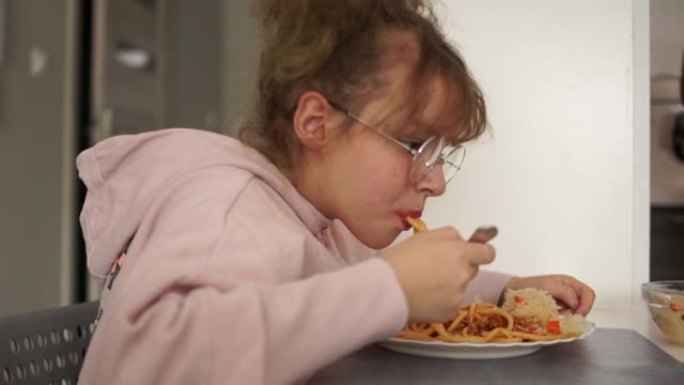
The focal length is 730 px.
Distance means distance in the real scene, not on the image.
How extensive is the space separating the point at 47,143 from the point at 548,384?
1681 mm

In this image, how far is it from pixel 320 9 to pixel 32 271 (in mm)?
1374

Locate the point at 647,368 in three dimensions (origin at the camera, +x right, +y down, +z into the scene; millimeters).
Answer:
(262, 151, 631)

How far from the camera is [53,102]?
197cm

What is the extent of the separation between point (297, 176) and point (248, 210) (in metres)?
0.23

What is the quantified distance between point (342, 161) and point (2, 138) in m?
1.22

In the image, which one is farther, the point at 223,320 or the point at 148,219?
the point at 148,219

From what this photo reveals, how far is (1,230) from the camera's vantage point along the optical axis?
176 cm

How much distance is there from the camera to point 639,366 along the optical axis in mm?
640

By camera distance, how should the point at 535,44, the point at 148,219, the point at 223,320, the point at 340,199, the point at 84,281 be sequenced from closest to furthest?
the point at 223,320 < the point at 148,219 < the point at 340,199 < the point at 535,44 < the point at 84,281

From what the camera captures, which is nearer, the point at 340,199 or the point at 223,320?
the point at 223,320

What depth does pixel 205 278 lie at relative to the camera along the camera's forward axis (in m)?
0.57

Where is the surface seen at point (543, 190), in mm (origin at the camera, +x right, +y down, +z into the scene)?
(297, -3, 1084)

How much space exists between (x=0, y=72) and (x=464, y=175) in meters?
1.20

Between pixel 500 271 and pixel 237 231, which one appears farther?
pixel 500 271

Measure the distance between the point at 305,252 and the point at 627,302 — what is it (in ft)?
1.96

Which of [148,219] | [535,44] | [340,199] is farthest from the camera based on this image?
[535,44]

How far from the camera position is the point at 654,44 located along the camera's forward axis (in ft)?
8.27

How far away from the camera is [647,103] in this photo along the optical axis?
3.51ft

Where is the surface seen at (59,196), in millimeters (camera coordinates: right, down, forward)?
(-767, 11, 1994)

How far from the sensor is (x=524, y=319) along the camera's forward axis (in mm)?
745

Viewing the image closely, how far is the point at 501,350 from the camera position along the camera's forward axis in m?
0.66

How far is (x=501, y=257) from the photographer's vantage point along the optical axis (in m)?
1.09
